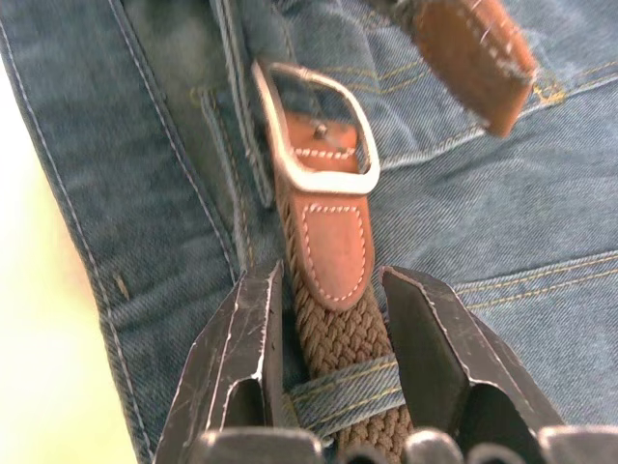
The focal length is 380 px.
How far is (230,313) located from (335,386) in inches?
1.61

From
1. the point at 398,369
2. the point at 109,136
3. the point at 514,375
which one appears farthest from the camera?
the point at 109,136

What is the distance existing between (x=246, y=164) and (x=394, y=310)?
0.066 meters

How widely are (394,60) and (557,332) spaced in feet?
0.418

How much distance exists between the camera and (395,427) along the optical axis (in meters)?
0.093

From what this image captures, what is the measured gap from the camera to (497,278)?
0.147 m

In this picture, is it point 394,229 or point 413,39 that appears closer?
point 413,39

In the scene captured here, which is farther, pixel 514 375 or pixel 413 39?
pixel 413 39

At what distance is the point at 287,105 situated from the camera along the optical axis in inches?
4.84

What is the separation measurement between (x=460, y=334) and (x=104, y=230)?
0.099m

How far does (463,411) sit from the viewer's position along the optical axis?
0.203 ft

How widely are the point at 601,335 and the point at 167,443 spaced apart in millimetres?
171

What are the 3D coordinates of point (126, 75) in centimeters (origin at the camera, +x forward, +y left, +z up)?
(12.9, 6.1, 5.3)

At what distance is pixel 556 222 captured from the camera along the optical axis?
161 mm

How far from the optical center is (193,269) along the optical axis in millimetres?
114

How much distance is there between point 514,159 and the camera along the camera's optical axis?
0.534 feet

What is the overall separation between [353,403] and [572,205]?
0.137 m

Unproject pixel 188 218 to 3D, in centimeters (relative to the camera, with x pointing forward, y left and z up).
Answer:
(12.0, 3.7, 0.4)

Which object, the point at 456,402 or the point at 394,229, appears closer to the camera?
the point at 456,402

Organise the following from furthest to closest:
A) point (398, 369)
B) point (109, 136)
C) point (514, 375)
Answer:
point (109, 136) > point (398, 369) > point (514, 375)

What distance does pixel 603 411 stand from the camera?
0.144 metres

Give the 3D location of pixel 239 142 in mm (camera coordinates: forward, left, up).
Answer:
(126, 22, 29)

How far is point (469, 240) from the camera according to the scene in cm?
14.7
